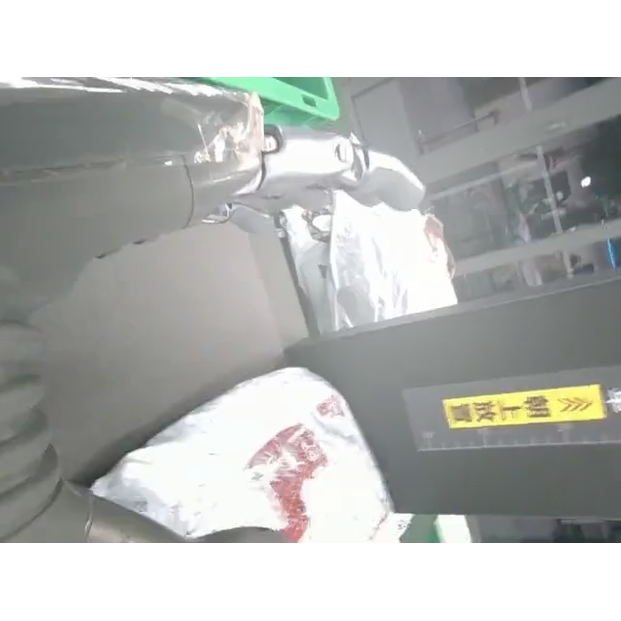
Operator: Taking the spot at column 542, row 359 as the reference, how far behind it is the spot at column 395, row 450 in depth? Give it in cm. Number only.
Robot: 6.7
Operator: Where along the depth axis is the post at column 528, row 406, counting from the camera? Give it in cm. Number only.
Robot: 28.5
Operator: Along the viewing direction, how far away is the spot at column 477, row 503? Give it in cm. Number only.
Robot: 31.6
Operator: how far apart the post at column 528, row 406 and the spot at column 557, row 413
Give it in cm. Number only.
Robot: 1.8
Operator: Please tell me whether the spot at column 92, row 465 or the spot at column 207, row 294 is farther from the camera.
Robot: spot at column 207, row 294
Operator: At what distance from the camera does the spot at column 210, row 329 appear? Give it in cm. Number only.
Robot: 30.6
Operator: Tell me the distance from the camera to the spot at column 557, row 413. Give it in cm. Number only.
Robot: 27.7
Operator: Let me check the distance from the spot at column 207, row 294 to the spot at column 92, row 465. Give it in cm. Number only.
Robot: 13.6
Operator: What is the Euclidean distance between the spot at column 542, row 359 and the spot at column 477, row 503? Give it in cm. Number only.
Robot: 12.5
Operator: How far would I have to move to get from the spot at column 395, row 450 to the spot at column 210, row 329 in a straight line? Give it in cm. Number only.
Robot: 17.8
